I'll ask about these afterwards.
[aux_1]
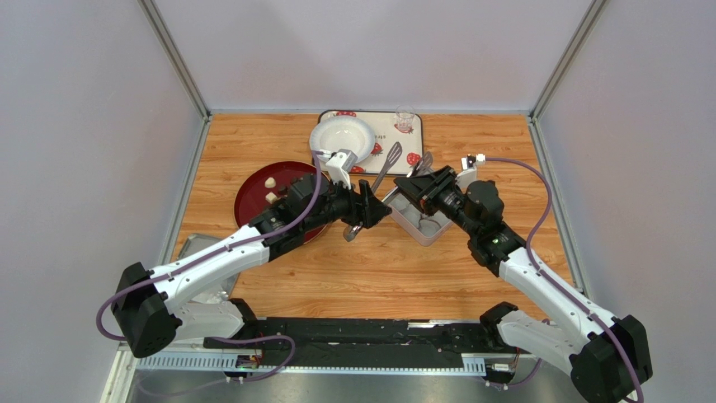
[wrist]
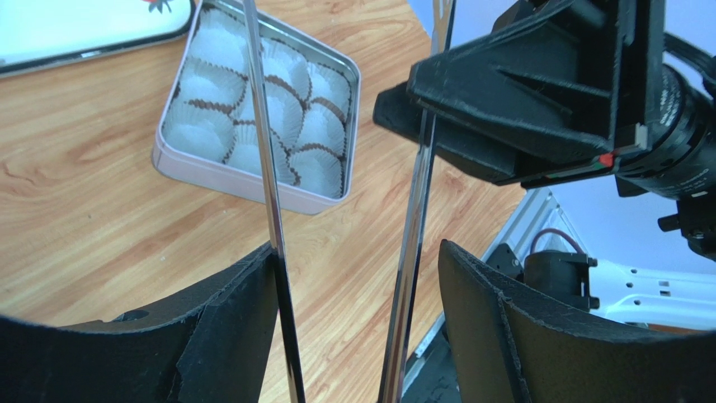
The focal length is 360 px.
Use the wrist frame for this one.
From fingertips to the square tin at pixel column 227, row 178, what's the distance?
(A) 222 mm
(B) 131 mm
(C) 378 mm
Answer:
(A) 222 mm
